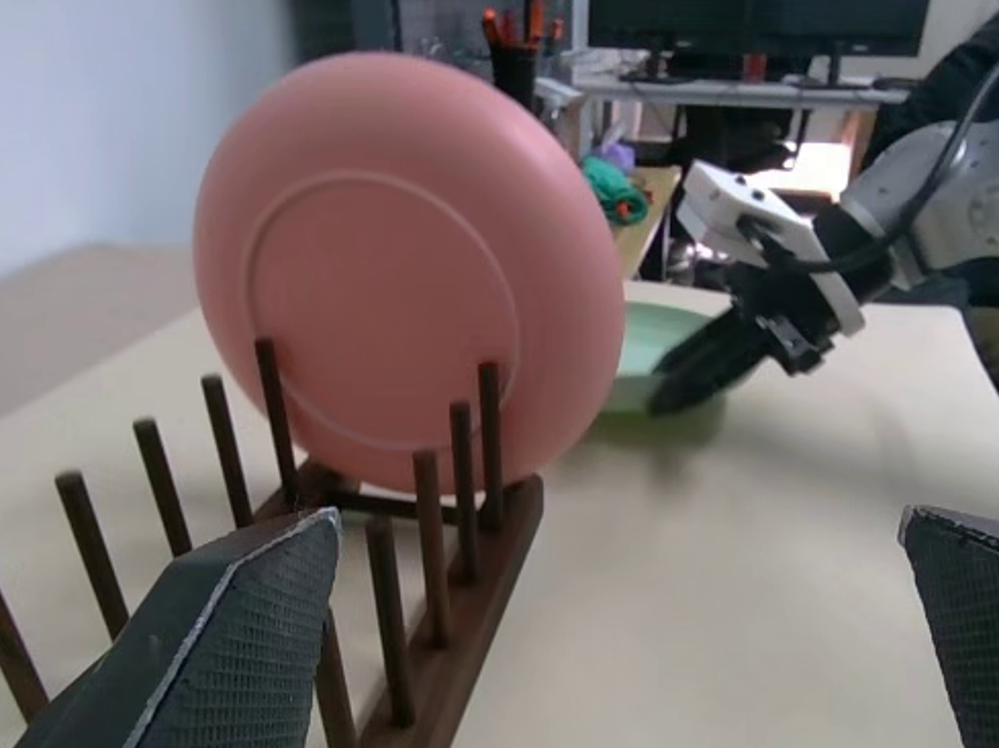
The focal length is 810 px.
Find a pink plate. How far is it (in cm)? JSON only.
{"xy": [395, 225], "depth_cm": 30.9}
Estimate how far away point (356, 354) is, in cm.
34.9
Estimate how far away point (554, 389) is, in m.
0.339
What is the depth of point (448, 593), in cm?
31.4
